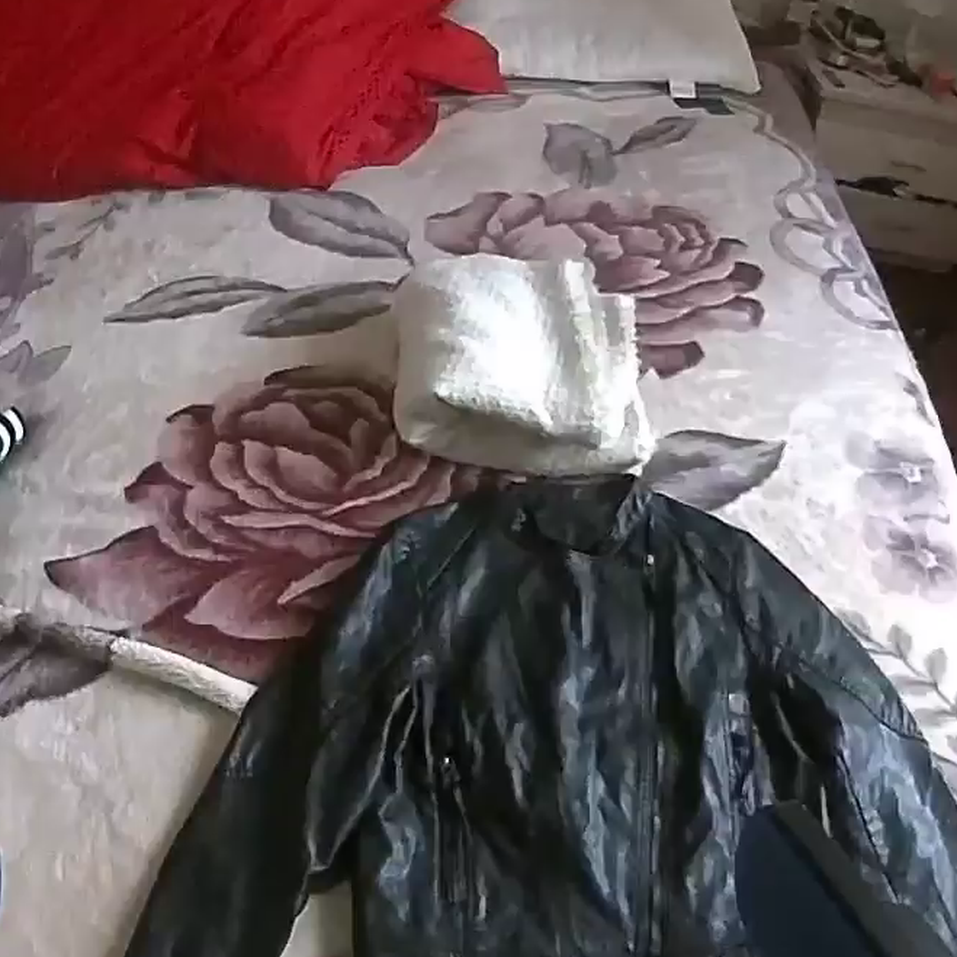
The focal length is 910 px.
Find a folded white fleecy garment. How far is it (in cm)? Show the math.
Location: (526, 369)
Edges: (393, 358), (638, 371)
Span in the image = √((638 - 393)² + (371 - 358)²) = 245 px
Real span ≈ 24.7 cm
Depth = focal length × real span / span in the image = 910 × 24.7 / 245 = 91.7 cm
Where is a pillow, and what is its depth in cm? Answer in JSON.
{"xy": [606, 21], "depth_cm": 135.0}
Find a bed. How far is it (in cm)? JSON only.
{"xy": [127, 333], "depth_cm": 107.4}
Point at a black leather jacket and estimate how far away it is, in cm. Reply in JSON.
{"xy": [548, 754], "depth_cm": 71.0}
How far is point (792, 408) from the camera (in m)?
0.932
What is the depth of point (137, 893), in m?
0.710
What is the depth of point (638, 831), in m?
0.679
